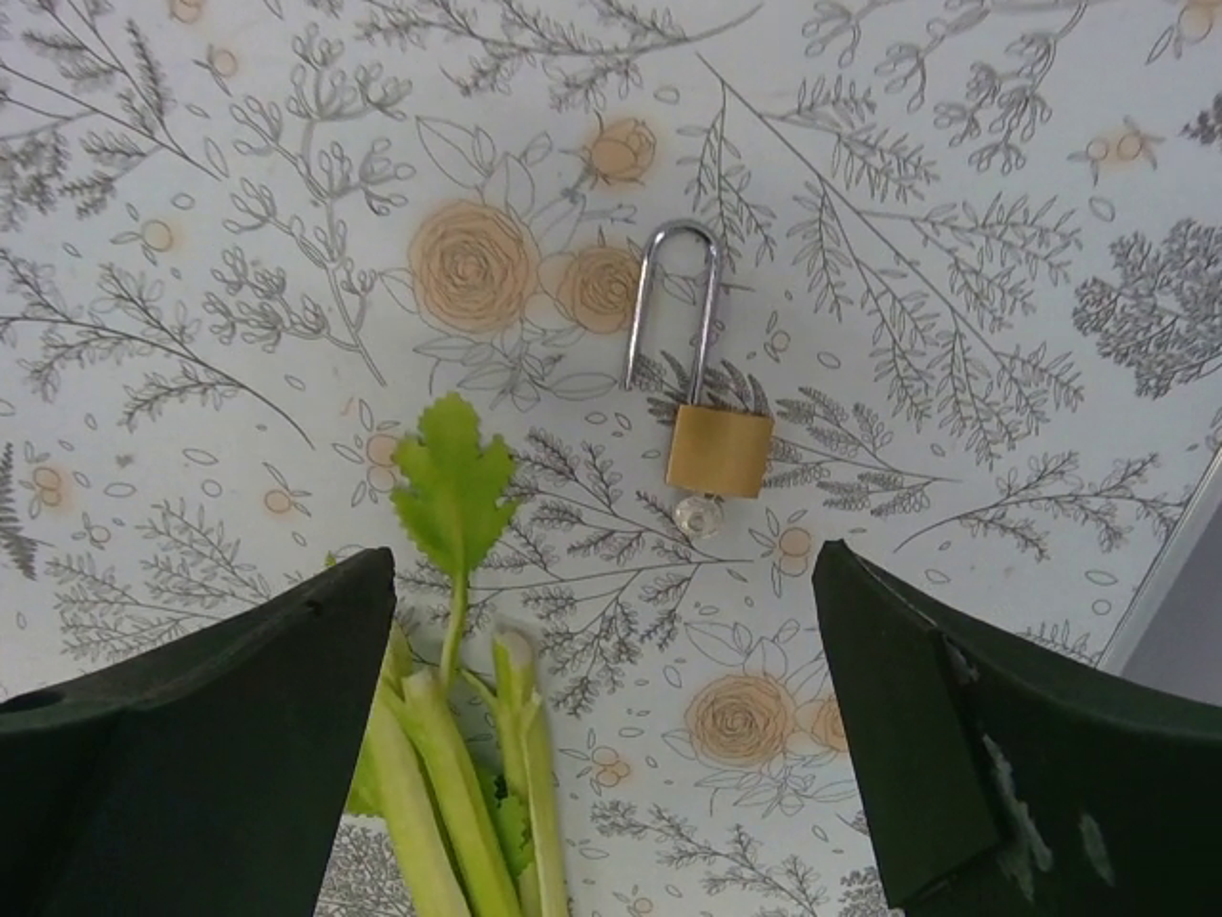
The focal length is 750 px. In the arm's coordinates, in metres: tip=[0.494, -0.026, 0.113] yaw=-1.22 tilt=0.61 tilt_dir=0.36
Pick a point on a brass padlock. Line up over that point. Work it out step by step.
Brass padlock: pixel (718, 447)
Going straight down, the gripper lands at: (612, 448)
Offset right in the picture: about 0.033 m
Offset up in the picture: about 0.003 m
Picture right, in the arm's axes = (cos(yaw), sin(yaw)) = (cos(-1.22), sin(-1.22)) = (0.344, -0.939)
Picture up, in the arm's axes = (-sin(yaw), cos(yaw)) = (0.939, 0.344)
Move = offset right * picture right + offset up * picture up = 0.033 * (0.344, -0.939) + 0.003 * (0.939, 0.344) = (0.014, -0.030) m
Goal = tip + move = (0.494, -0.026) + (0.014, -0.030) = (0.508, -0.056) m
Distance to move = sqrt(0.014^2 + (-0.030)^2) = 0.033 m
Lined up already (within 0.02 m)? 0.033 >= 0.02, so no
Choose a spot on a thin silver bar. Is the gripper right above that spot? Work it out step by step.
Thin silver bar: pixel (673, 228)
Going straight down, the gripper lands at: (612, 448)
Offset right in the picture: about 0.018 m
Offset up in the picture: about 0.068 m
Picture right, in the arm's axes = (cos(yaw), sin(yaw)) = (cos(-1.22), sin(-1.22)) = (0.344, -0.939)
Picture up, in the arm's axes = (-sin(yaw), cos(yaw)) = (0.939, 0.344)
Move = offset right * picture right + offset up * picture up = 0.018 * (0.344, -0.939) + 0.068 * (0.939, 0.344) = (0.070, 0.006) m
Goal = tip + move = (0.494, -0.026) + (0.070, 0.006) = (0.564, -0.020) m
Distance to move = sqrt(0.070^2 + 0.006^2) = 0.070 m
Lined up (within 0.02 m)? 0.070 >= 0.02, so no
